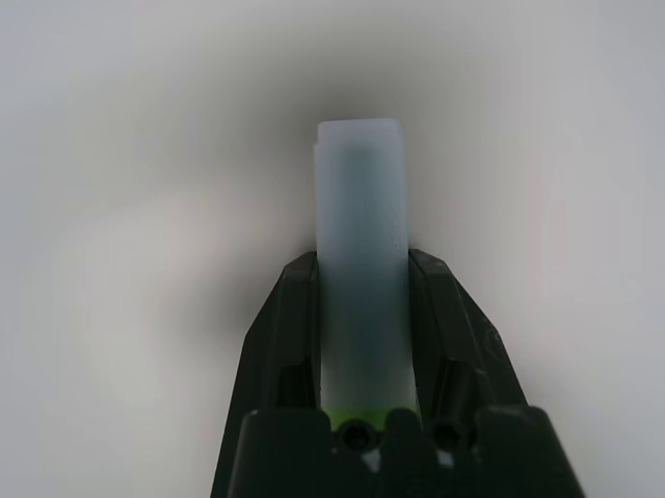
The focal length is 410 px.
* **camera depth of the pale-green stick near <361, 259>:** 11 centimeters
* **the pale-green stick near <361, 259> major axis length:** 8 centimeters
